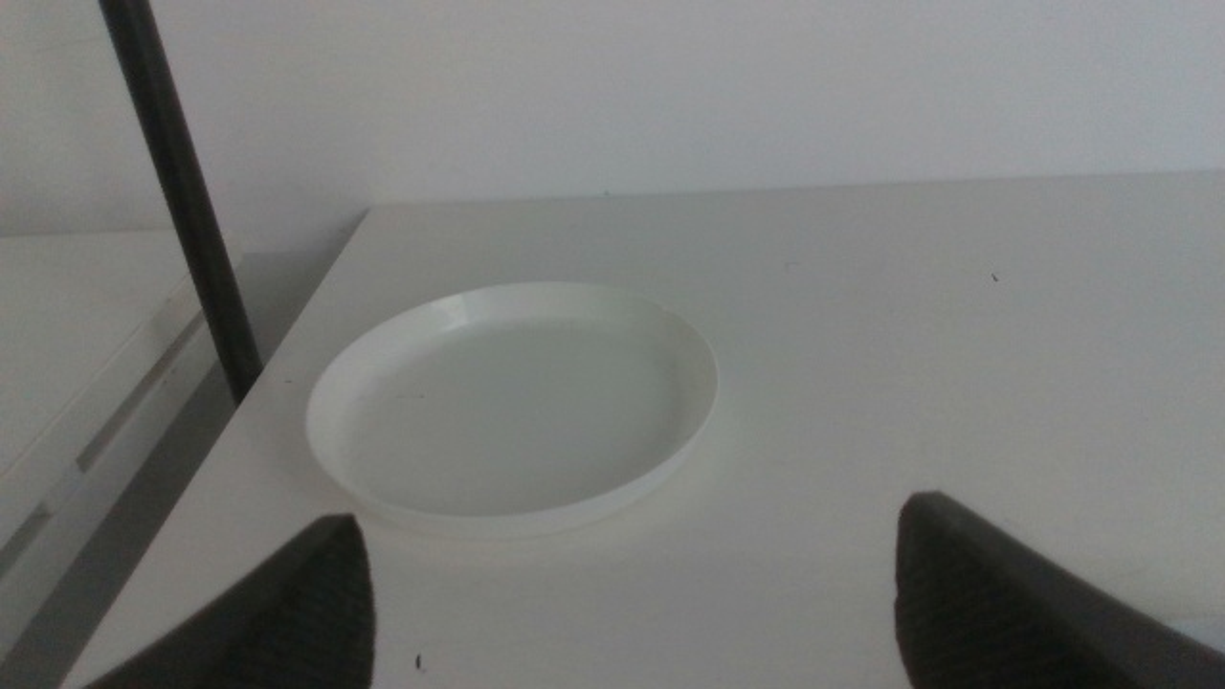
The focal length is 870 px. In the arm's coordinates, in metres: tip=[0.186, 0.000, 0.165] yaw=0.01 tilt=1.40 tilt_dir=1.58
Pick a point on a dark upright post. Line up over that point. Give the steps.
Dark upright post: pixel (186, 192)
Going straight down, the gripper lands: below the picture
Gap right in the picture ~ -0.221 m
Gap up in the picture ~ 0.341 m
Picture right, in the arm's axes = (cos(yaw), sin(yaw)) = (cos(0.01), sin(0.01)) = (1.000, 0.010)
Picture up, in the arm's axes = (-sin(yaw), cos(yaw)) = (-0.010, 1.000)
Move = gap right * picture right + gap up * picture up = -0.221 * (1.000, 0.010) + 0.341 * (-0.010, 1.000) = (-0.224, 0.339) m
Target = tip + move = (0.186, 0.000) + (-0.224, 0.339) = (-0.038, 0.339) m
Distance to move = sqrt((-0.224)**2 + 0.339**2) = 0.406 m
Lined up to begin with (within 0.02 m)? 0.406 >= 0.02, so no
